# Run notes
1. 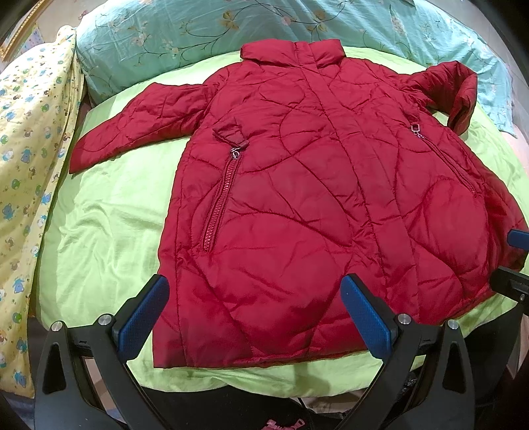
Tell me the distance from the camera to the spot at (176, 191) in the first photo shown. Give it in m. Close to 0.250 m.
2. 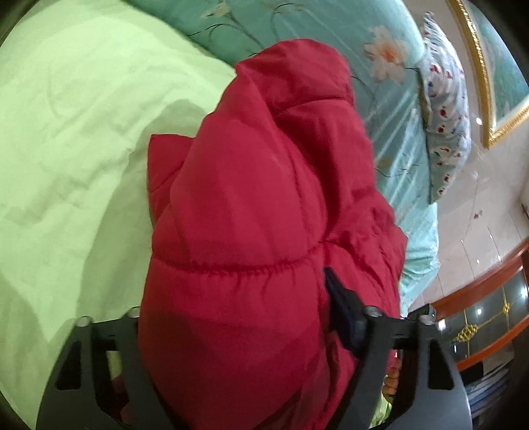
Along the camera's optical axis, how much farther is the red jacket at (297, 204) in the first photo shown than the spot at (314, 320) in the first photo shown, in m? Estimated 0.056 m.
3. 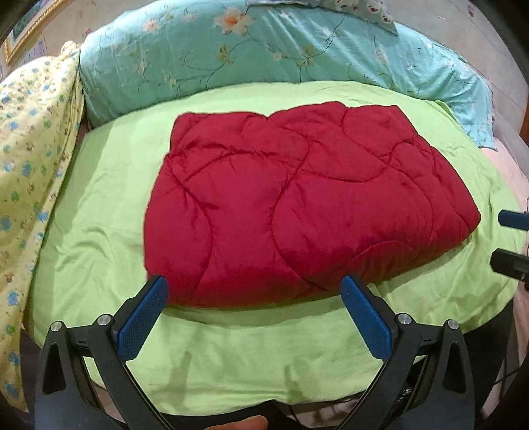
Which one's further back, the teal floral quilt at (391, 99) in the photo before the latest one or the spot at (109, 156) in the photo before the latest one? Looks like the teal floral quilt at (391, 99) in the photo before the latest one.
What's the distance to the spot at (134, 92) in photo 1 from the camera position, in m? 0.466 m or so.
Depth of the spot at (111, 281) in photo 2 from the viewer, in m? Somewhere near 0.097 m.
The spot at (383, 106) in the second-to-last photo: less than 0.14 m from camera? no
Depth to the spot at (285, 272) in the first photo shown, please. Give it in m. About 0.187 m from the camera.
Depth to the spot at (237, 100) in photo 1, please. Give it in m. About 0.324 m from the camera.
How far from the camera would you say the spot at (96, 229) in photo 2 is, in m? Approximately 0.100 m.
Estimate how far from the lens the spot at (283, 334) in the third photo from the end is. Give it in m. Somewhere near 0.163 m.
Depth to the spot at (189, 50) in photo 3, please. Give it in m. 0.430 m.
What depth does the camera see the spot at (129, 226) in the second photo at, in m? About 0.119 m from the camera.
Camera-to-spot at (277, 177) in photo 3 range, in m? Roughly 0.223 m from the viewpoint.
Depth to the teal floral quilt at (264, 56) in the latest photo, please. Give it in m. Roughly 0.479 m from the viewpoint.
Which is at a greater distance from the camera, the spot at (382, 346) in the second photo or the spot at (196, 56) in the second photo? The spot at (196, 56) in the second photo is the more distant one.
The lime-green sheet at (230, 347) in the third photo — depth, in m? The lime-green sheet at (230, 347) in the third photo sits about 0.203 m away.
